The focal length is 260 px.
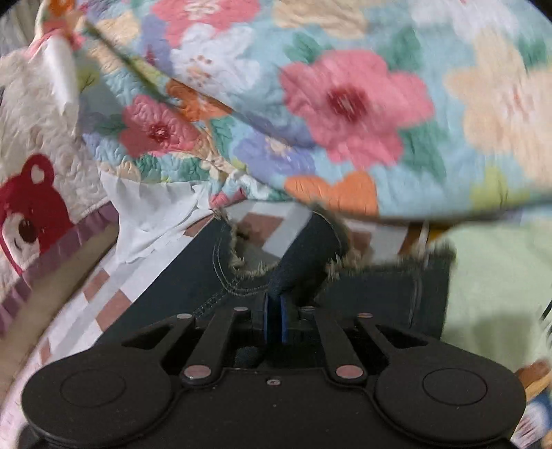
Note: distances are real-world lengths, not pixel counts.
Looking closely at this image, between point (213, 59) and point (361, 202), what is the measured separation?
25.5 cm

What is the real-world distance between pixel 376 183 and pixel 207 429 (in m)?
0.245

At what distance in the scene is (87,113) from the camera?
0.326 meters

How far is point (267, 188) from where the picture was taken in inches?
14.01

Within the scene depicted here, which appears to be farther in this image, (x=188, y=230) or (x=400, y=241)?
(x=188, y=230)

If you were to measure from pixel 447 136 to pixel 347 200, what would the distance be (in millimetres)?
127

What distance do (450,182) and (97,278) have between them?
0.564m

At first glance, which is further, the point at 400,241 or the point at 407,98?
the point at 400,241

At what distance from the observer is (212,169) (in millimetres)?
405

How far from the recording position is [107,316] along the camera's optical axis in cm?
31.3

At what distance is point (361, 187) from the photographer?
249mm

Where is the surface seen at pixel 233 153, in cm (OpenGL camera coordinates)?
(-6.2, 12.8, -36.4)

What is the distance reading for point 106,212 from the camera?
1.469 feet

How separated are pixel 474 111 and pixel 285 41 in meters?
0.195

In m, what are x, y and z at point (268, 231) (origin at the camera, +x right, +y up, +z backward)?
(-0.008, 0.010, -0.323)

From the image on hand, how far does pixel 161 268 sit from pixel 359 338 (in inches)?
13.03

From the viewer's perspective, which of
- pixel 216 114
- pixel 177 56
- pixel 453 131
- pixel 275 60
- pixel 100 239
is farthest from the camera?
pixel 100 239

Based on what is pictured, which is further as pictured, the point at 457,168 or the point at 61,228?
the point at 61,228

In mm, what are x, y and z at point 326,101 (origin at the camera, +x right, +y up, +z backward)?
(51, 137, -225)

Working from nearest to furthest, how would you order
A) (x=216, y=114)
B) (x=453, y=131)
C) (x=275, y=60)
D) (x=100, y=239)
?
(x=453, y=131)
(x=275, y=60)
(x=216, y=114)
(x=100, y=239)

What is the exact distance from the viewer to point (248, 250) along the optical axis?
1.010 feet

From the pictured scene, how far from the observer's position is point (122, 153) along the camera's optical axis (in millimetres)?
384

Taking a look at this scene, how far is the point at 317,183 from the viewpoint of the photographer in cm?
28.8
